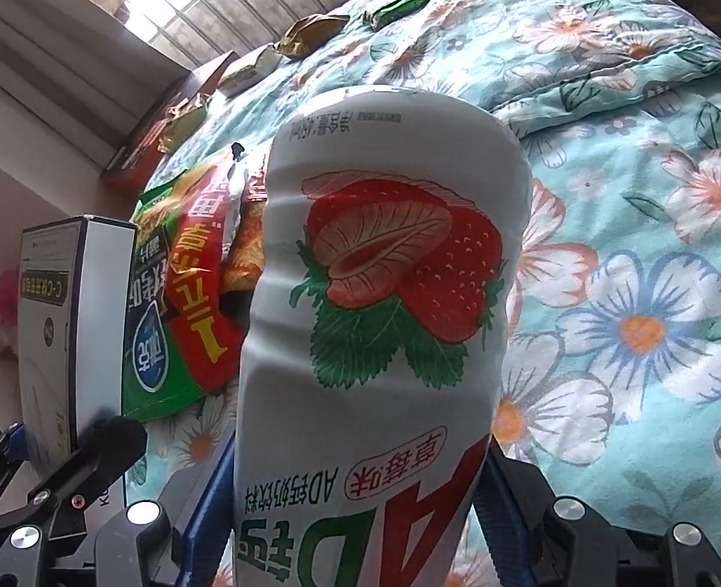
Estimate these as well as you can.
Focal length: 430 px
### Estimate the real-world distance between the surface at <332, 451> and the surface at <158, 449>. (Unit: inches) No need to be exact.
approx 9 in

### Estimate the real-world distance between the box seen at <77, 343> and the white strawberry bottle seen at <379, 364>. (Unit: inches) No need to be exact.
approx 4 in

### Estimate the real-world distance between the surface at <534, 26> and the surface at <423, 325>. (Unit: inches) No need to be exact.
approx 10 in

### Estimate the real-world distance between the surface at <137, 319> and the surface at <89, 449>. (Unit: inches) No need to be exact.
approx 6 in

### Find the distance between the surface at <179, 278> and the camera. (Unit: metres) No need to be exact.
Maybe 0.22 m.

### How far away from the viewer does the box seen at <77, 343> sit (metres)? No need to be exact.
I'd estimate 0.13 m.

